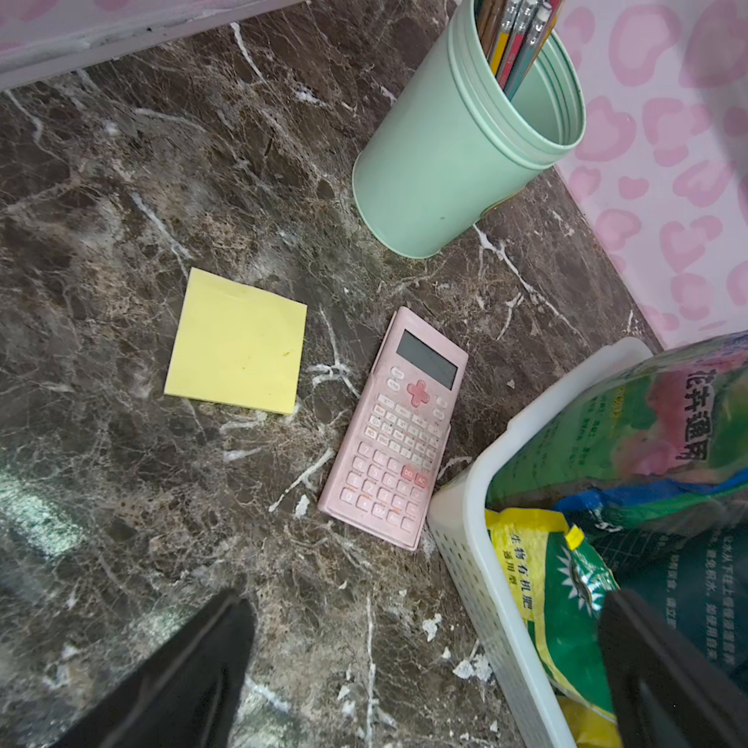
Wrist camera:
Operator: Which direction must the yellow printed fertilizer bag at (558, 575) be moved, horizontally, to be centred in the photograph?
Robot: Left.
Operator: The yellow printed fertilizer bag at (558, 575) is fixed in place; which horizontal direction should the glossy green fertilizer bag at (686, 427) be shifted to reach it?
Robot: Left.
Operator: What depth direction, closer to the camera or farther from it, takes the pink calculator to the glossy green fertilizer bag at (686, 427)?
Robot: Closer.
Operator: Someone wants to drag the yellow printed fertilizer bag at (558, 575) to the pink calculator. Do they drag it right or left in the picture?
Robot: Left.
